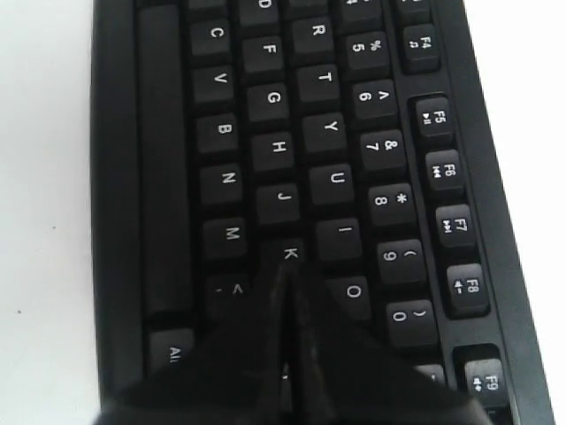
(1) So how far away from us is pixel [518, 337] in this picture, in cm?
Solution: 13.8 cm
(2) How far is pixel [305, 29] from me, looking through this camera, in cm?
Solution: 16.4 cm
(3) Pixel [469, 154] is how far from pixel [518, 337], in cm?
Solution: 6.1 cm
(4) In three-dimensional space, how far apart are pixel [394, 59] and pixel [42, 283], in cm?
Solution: 15.7 cm
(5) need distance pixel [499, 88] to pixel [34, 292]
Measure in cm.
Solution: 19.6 cm
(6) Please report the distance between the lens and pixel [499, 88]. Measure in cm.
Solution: 17.1 cm
